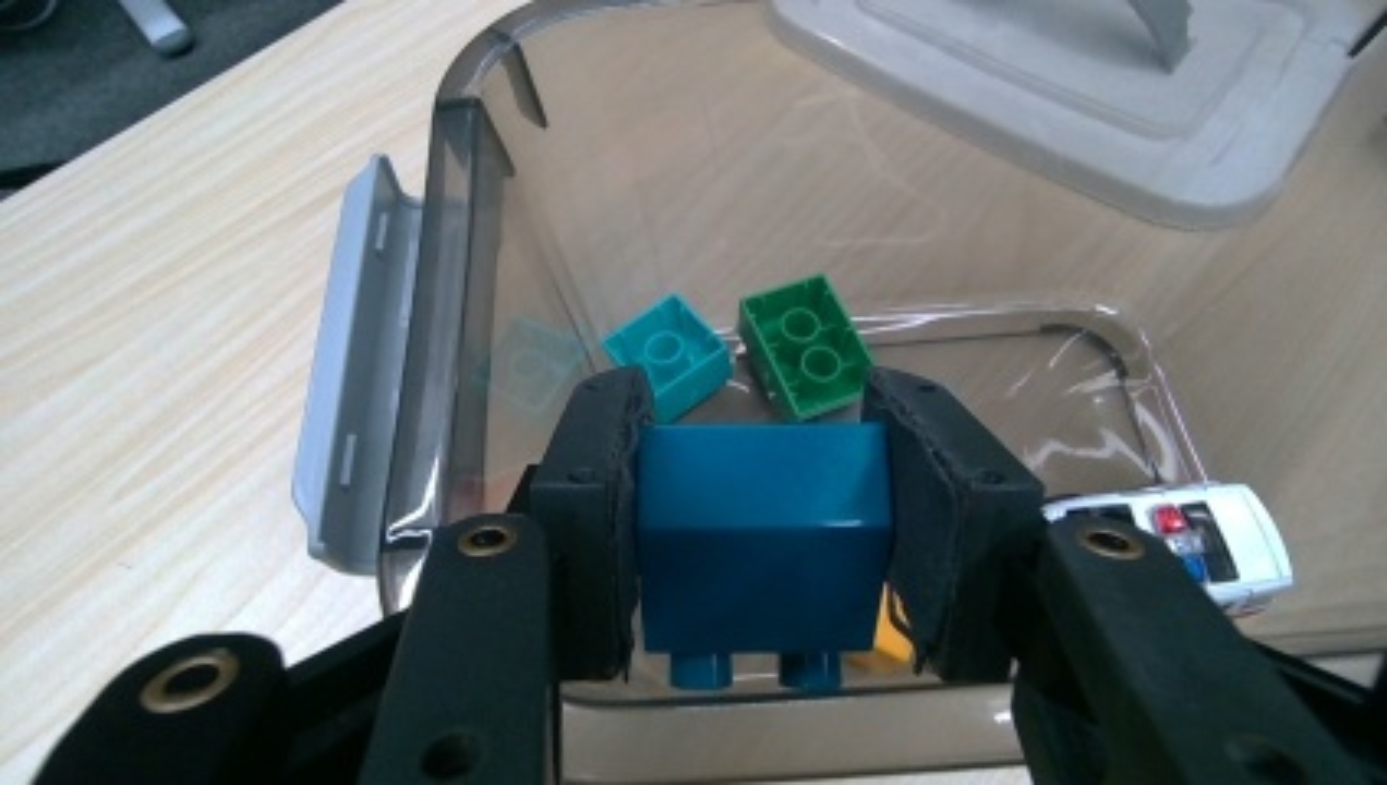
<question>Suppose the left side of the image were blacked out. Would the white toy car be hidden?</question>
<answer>no</answer>
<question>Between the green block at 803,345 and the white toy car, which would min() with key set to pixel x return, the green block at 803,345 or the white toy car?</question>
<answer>the green block</answer>
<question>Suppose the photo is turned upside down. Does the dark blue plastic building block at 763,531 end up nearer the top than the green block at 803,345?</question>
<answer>yes</answer>
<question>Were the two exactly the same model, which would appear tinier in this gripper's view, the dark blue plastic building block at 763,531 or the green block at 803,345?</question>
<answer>the green block</answer>
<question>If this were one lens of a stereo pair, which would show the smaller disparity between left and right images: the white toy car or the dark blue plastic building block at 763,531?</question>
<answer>the white toy car</answer>
